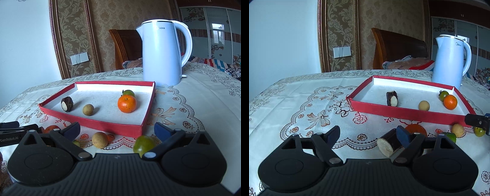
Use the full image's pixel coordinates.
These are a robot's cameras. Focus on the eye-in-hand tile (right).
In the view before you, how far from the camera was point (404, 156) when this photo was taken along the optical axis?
63 mm

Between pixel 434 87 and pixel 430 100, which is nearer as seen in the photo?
pixel 430 100

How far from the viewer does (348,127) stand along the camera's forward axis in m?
0.223

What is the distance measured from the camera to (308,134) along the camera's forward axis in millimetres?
196

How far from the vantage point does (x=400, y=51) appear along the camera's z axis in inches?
55.71

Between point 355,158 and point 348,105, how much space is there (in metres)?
0.161

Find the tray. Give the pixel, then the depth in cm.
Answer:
(407, 115), 22.9 cm

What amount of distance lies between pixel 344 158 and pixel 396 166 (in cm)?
12.7

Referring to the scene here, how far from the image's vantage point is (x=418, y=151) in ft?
0.236

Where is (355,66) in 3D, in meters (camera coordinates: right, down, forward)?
(-0.131, -0.329, 1.072)

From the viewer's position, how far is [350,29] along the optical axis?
2.893 ft

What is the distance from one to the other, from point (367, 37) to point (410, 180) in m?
1.288

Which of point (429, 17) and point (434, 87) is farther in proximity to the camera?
point (429, 17)

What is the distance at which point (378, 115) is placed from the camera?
10.04 inches

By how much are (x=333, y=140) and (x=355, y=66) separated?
40.99 inches

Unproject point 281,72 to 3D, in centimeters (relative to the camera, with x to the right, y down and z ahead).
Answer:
(-69.0, -22.4, 67.6)

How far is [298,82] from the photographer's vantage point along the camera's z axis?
491mm

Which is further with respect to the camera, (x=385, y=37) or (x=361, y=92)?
(x=385, y=37)
